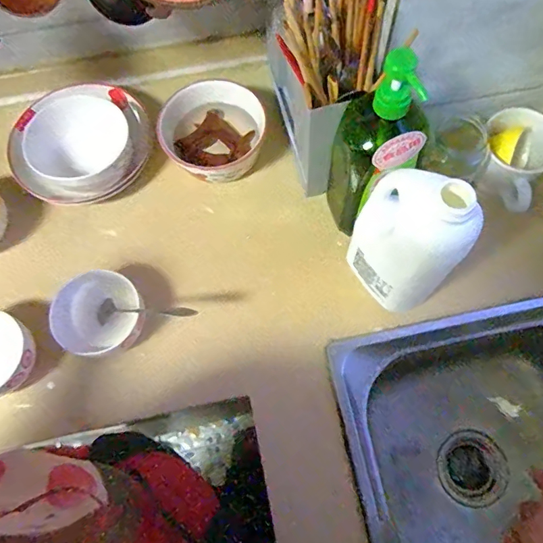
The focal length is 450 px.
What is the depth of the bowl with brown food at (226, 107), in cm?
66.2
